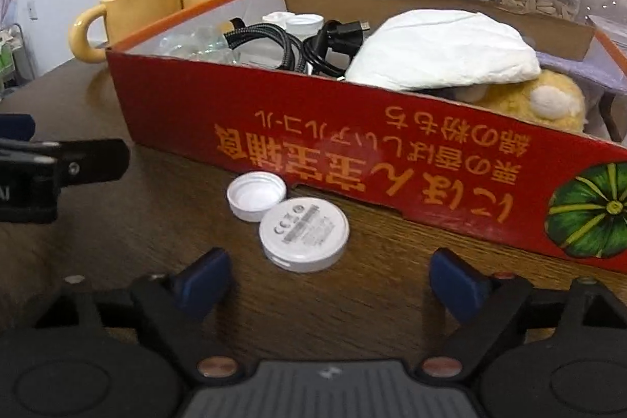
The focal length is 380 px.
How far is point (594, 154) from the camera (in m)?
0.12
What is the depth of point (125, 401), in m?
0.04
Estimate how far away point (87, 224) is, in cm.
18.0
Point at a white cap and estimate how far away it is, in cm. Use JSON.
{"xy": [257, 196], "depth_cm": 18.8}
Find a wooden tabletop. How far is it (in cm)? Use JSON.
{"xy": [75, 231], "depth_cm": 17.5}
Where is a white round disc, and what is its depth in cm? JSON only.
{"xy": [304, 234], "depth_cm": 16.7}
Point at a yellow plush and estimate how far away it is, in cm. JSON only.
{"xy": [531, 102], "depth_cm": 19.0}
